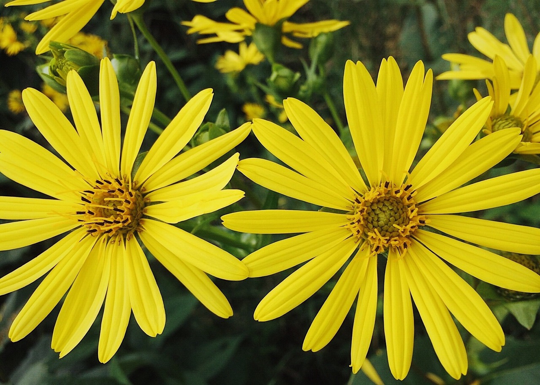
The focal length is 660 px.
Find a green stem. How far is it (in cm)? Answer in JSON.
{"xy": [161, 54], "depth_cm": 21.4}
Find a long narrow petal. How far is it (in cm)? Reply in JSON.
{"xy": [398, 317], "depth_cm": 18.0}
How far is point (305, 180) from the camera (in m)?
0.18
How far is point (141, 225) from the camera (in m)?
0.20
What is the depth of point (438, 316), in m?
0.18
